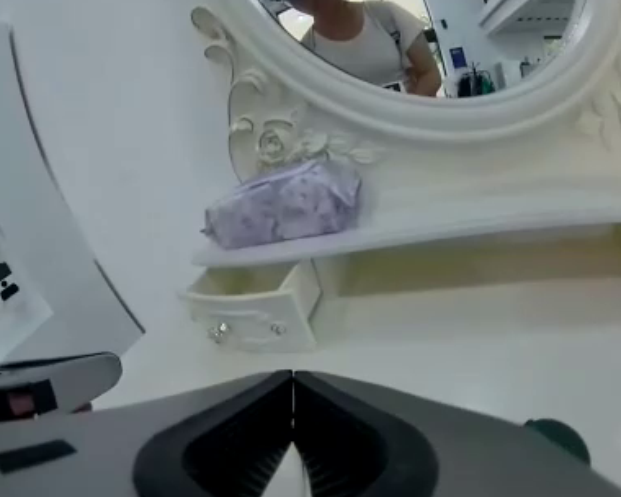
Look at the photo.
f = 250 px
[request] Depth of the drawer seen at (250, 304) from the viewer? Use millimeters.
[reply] 212 millimeters
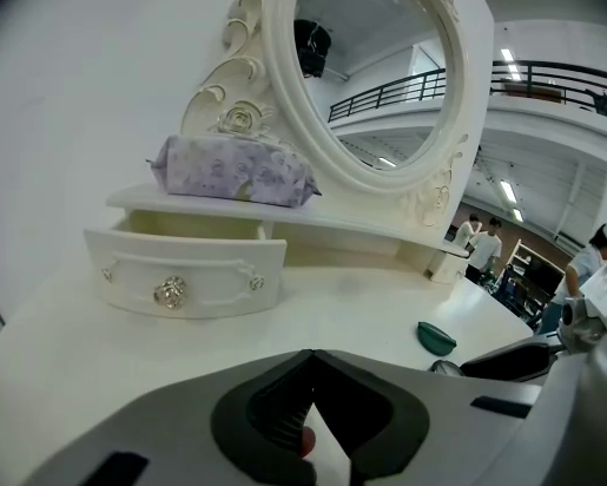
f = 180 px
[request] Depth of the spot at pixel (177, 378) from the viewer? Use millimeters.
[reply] 87 millimeters
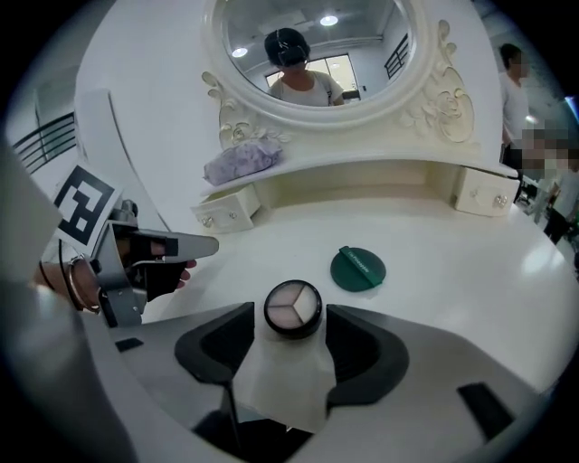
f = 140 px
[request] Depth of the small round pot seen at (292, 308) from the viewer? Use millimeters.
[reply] 93 millimeters
